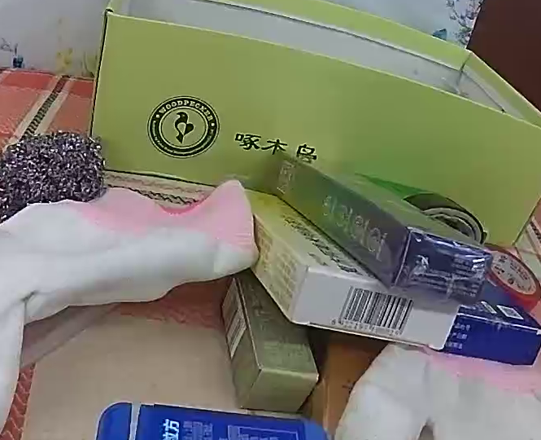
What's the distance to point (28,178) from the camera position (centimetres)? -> 23.4 cm
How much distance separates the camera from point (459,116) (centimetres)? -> 32.8 cm
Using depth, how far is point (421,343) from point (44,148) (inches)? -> 6.9 in
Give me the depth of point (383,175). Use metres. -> 0.348 m
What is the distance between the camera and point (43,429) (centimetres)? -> 17.8 cm
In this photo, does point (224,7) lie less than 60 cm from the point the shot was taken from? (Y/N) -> Y
